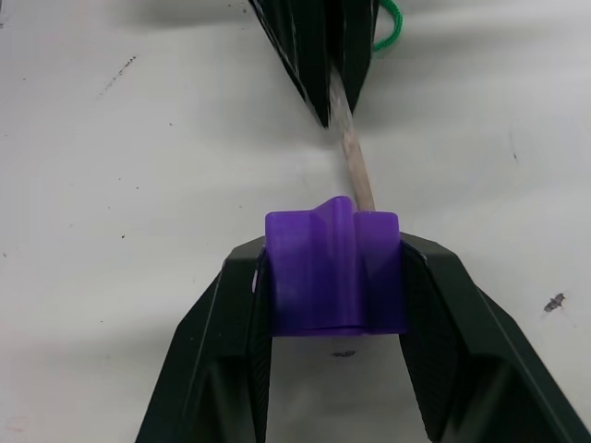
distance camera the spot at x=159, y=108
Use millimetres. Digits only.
118
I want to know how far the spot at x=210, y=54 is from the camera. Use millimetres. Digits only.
125
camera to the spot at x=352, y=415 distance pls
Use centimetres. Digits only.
8.8
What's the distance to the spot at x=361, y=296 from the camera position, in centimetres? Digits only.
7.7
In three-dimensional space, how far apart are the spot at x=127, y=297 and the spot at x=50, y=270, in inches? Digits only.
1.0
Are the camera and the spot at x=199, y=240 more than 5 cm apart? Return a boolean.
True
